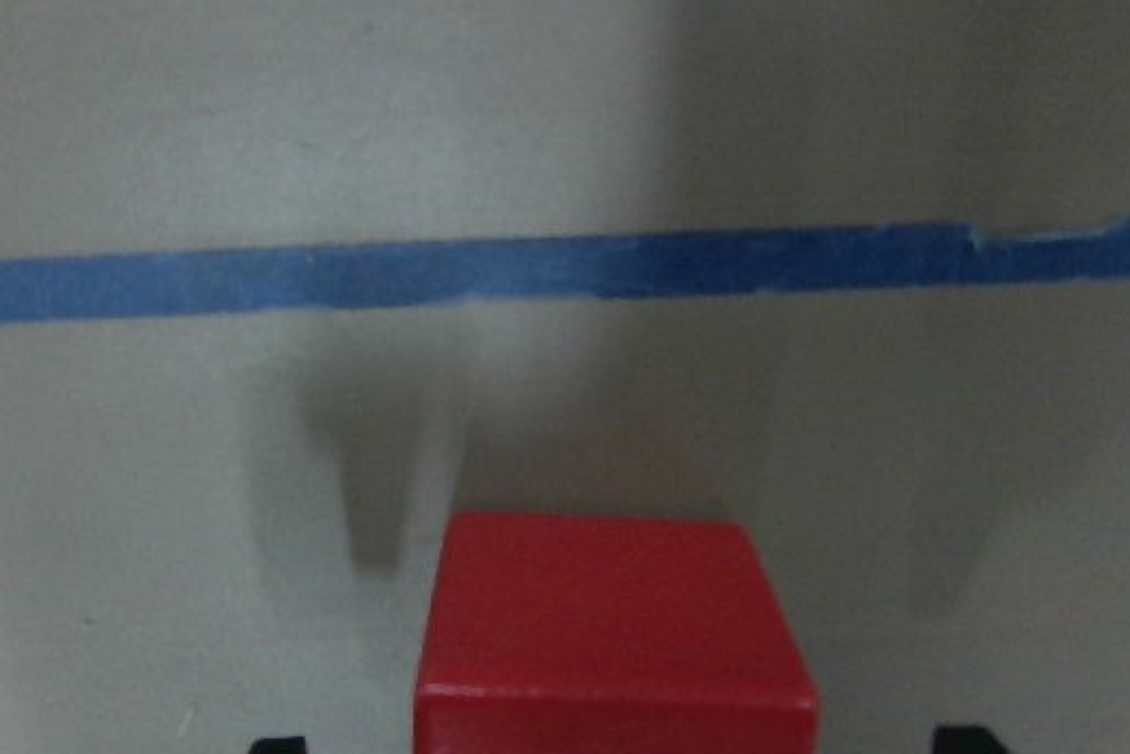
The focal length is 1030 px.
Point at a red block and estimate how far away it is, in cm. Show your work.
Position in the image: (618, 697)
Edge pixels: (416, 712), (816, 712)
Size in the image = 816 - 416 = 400 px
Actual size ≈ 5.1 cm
Distance = focal length × actual size / size in the image = 1030 × 5.1 / 400 = 13.1 cm
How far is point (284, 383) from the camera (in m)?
0.17
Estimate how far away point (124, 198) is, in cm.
15.6
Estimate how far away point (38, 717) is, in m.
0.19
